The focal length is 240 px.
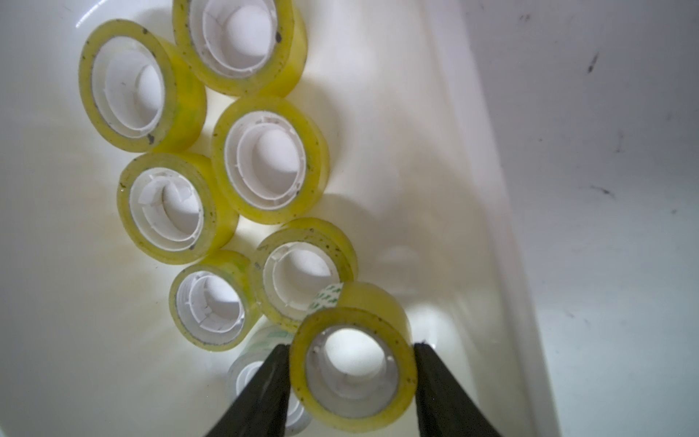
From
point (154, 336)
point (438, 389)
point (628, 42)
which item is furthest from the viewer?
point (154, 336)

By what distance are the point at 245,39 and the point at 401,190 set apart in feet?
0.304

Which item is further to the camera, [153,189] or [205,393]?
[205,393]

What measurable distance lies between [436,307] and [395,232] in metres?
0.042

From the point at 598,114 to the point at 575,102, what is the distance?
11 mm

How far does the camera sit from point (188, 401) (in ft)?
0.501

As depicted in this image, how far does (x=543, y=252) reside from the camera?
0.115 metres

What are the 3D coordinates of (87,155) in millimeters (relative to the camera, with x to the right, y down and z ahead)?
(-137, -30, 128)

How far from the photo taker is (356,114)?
0.363 feet

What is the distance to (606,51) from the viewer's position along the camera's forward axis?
98mm

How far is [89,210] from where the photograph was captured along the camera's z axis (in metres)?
0.133

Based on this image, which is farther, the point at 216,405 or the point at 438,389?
the point at 216,405

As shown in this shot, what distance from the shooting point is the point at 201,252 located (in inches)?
4.46

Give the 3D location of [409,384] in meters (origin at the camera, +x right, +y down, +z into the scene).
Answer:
(0.018, 0.047, 0.073)

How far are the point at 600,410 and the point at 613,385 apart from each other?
1.5 cm

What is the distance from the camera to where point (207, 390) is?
150mm

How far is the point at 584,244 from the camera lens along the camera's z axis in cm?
11.2

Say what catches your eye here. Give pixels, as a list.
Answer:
- shallow white plastic storage box (473, 188)
